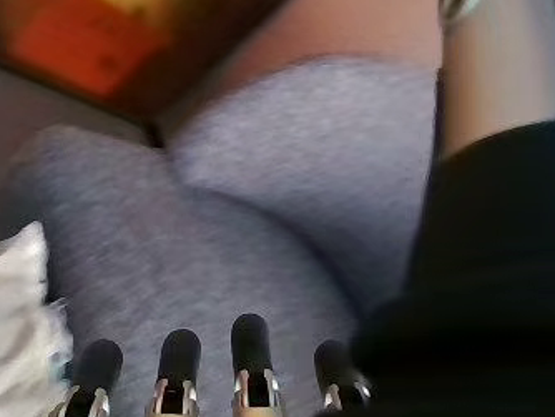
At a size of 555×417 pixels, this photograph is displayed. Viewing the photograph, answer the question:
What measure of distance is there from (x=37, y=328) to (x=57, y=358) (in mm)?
34

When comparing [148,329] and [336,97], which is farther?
[336,97]

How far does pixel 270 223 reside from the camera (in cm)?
83.3

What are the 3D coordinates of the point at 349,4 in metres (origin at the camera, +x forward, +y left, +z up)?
(1.260, -0.167, 0.484)

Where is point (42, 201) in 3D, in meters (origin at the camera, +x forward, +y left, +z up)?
(0.513, 0.248, 0.006)

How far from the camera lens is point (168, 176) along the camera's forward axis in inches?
26.34

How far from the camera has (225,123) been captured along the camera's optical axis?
677 mm

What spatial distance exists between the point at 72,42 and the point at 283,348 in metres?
0.919

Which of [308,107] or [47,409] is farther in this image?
[308,107]

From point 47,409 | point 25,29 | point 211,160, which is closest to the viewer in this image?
point 47,409

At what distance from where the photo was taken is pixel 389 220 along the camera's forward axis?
90.8cm

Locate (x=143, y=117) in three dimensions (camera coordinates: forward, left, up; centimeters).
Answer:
(146.6, 39.3, 26.6)

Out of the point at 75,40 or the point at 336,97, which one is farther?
the point at 75,40

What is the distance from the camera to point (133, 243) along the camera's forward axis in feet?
1.753

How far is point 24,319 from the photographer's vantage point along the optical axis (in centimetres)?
43.0

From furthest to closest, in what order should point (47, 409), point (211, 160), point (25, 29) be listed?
point (25, 29) → point (211, 160) → point (47, 409)

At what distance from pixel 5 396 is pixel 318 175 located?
0.560 meters

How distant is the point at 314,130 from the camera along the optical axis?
75.5 cm

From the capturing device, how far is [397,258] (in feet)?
3.017

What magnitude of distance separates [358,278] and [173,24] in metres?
0.781

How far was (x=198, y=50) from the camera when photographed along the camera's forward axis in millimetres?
1360

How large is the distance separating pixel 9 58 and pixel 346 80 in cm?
82.3

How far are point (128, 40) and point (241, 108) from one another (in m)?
0.705
